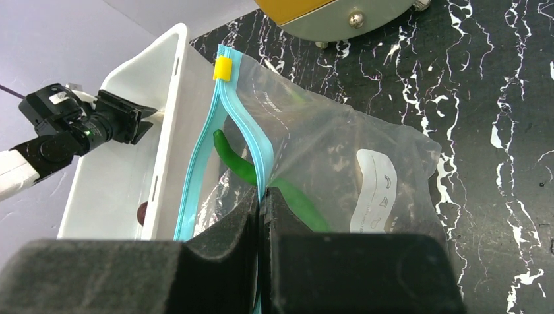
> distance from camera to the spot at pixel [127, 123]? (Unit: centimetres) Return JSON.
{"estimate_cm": 58.1}
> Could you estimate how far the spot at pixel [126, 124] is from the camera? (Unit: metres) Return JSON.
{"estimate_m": 0.582}
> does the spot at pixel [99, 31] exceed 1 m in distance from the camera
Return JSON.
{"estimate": false}
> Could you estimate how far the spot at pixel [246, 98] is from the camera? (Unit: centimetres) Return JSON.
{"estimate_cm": 17.9}
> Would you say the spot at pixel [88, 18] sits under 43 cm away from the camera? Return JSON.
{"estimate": false}
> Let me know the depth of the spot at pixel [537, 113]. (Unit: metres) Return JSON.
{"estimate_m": 0.288}
